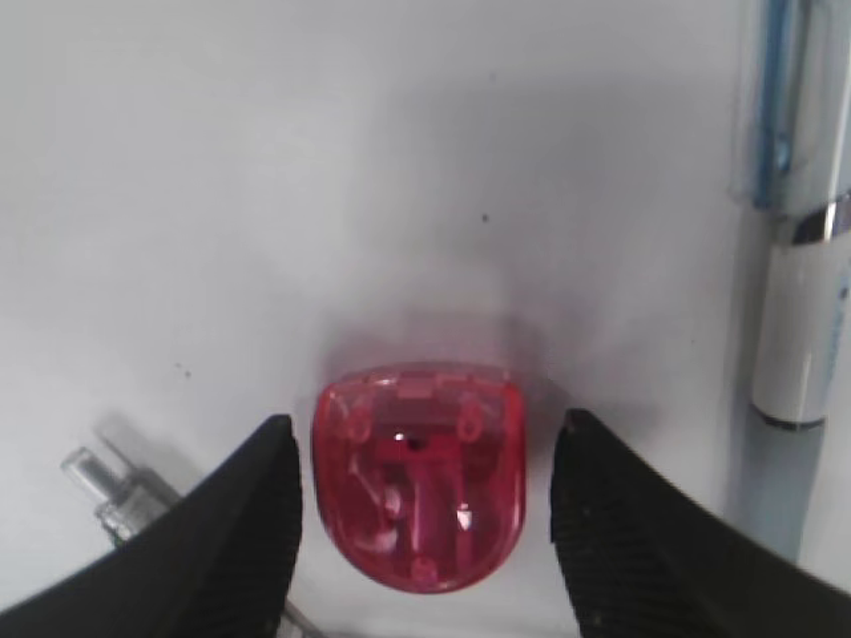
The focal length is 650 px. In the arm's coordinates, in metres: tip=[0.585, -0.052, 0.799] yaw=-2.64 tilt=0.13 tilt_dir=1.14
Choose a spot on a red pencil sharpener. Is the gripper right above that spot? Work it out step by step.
Red pencil sharpener: pixel (420, 489)
Spot straight below the gripper: (421, 430)
Offset right in the picture ≈ 0.001 m
Offset up in the picture ≈ -0.002 m
Picture right, in the arm's axes = (cos(yaw), sin(yaw)) = (cos(-2.64), sin(-2.64)) = (-0.877, -0.481)
Picture up, in the arm's axes = (-sin(yaw), cos(yaw)) = (0.481, -0.877)
Move = offset right · picture right + offset up · picture up = 0.001 · (-0.877, -0.481) + (-0.002) · (0.481, -0.877) = (-0.002, 0.001) m
Target = tip + move = (0.585, -0.052) + (-0.002, 0.001) = (0.583, -0.051) m
Distance to move = √((-0.002)² + 0.001²) = 0.002 m
Lined up (within 0.02 m)? 0.002 < 0.02, so yes
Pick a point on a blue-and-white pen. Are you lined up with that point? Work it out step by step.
Blue-and-white pen: pixel (791, 265)
Spot straight below the gripper: (421, 430)
Offset right in the picture ≈ 0.056 m
Offset up in the picture ≈ 0.036 m
Picture right, in the arm's axes = (cos(yaw), sin(yaw)) = (cos(-2.64), sin(-2.64)) = (-0.877, -0.481)
Picture up, in the arm's axes = (-sin(yaw), cos(yaw)) = (0.481, -0.877)
Move = offset right · picture right + offset up · picture up = 0.056 · (-0.877, -0.481) + 0.036 · (0.481, -0.877) = (-0.032, -0.059) m
Target = tip + move = (0.585, -0.052) + (-0.032, -0.059) = (0.553, -0.111) m
Distance to move = √((-0.032)² + (-0.059)²) = 0.067 m
Lined up (within 0.02 m)? 0.067 ≥ 0.02, so no
